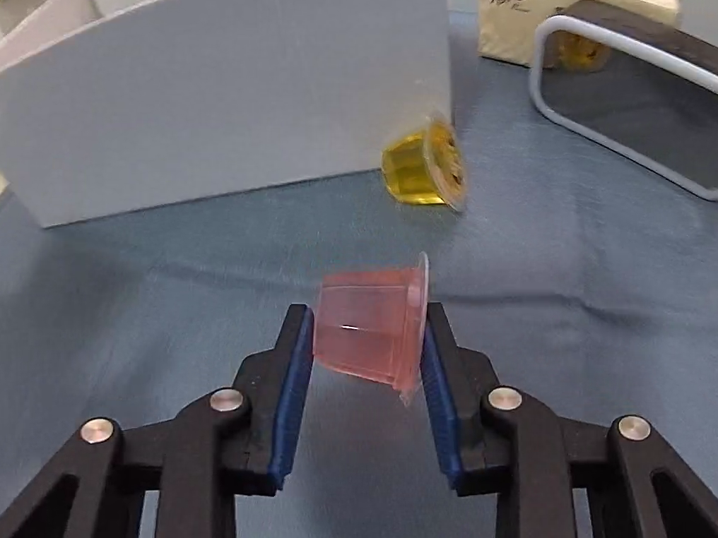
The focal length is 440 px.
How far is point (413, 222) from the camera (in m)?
0.21
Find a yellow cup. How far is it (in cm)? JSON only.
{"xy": [422, 168], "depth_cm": 19.7}
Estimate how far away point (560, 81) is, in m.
0.22
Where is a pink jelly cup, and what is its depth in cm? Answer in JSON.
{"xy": [370, 318], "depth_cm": 12.1}
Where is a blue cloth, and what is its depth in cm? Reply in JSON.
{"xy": [610, 292], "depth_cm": 16.5}
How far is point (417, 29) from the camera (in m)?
0.18
